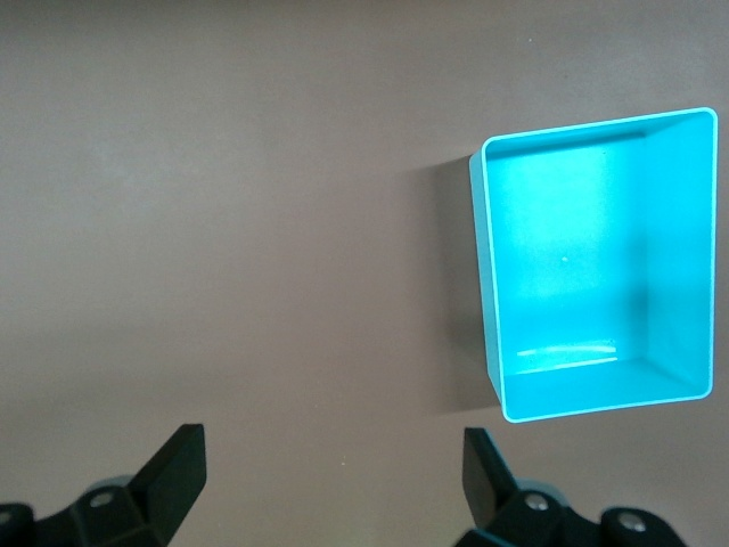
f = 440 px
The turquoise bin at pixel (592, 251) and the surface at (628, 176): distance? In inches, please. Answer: The distance is about 4.0 in.
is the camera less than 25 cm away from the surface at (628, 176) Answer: Nope.
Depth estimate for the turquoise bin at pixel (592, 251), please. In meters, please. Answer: It's roughly 0.573 m from the lens.
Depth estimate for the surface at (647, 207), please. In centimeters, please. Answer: 56.0 cm or so.
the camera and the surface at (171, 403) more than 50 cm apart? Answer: Yep.
